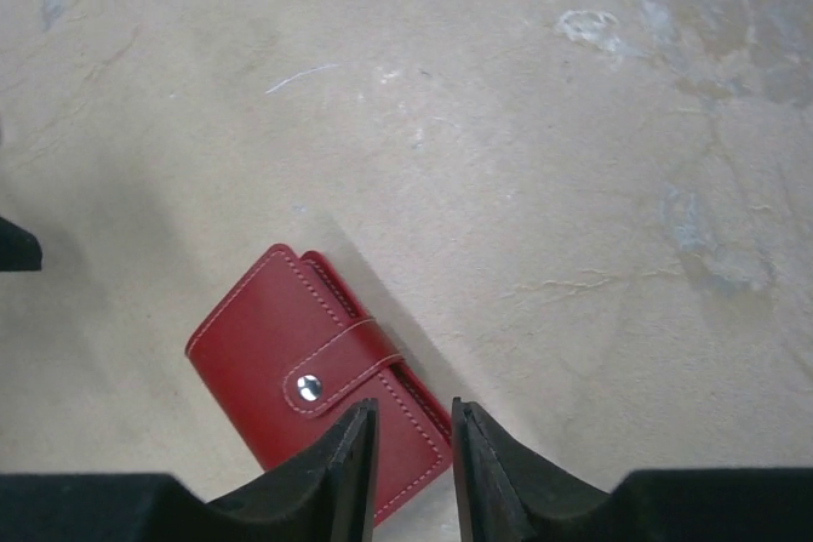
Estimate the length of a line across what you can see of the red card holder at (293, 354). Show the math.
Actual span: about 7.0 cm
Opposite edges: (249, 446), (386, 336)
Span in pixels = sqrt((386 - 249)^2 + (446 - 336)^2) = 176 px
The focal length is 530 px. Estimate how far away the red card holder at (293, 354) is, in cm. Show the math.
Distance from the camera = focal length * actual span / span in pixels = 530 * 7.0 / 176 = 21.1 cm
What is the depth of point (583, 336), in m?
0.192
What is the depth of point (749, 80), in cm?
17.7
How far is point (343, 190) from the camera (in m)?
0.223
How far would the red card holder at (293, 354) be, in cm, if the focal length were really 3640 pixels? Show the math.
Distance from the camera = focal length * actual span / span in pixels = 3640 * 7.0 / 176 = 144.8 cm
